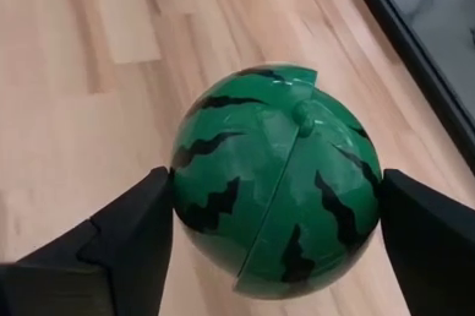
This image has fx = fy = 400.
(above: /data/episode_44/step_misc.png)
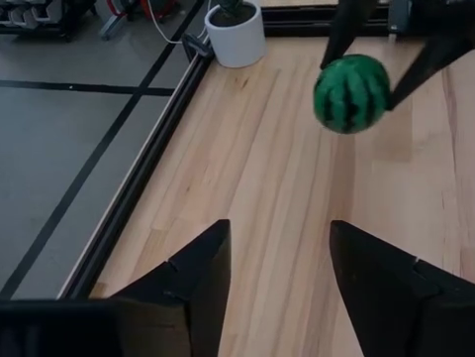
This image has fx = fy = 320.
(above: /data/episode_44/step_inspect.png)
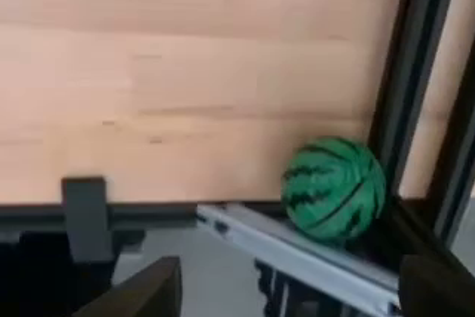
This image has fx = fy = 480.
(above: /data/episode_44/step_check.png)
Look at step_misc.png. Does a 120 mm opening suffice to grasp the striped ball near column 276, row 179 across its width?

yes

